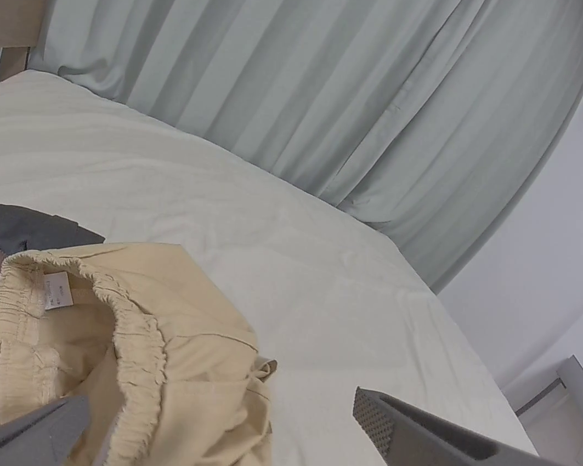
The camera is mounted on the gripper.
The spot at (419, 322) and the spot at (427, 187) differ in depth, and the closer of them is the spot at (419, 322).
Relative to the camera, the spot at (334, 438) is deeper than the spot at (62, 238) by 3.4 inches.
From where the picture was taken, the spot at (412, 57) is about 46.0 inches away.
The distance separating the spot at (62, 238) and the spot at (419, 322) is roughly 36.7 inches.
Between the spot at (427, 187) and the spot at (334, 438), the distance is 59.3 inches.
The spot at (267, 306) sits 17.4 inches from the camera.
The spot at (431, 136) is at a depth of 54.8 inches.
